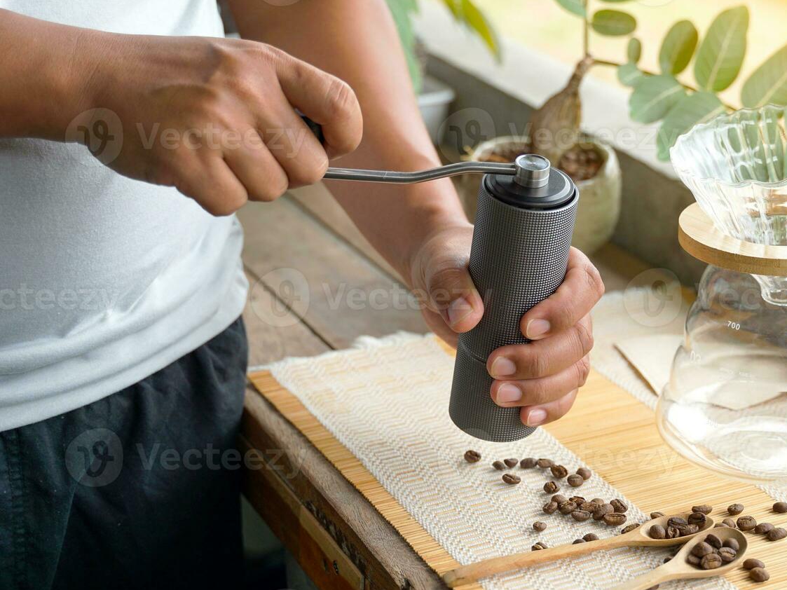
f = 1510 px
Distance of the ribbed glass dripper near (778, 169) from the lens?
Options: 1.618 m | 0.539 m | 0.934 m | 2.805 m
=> 0.934 m
